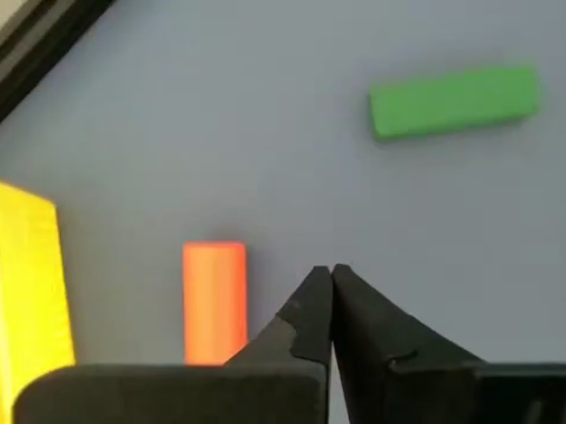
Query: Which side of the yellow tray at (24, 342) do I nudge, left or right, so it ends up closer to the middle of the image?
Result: left
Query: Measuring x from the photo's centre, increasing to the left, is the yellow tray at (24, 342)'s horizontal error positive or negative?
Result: positive
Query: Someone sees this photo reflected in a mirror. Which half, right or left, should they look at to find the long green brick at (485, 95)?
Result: left
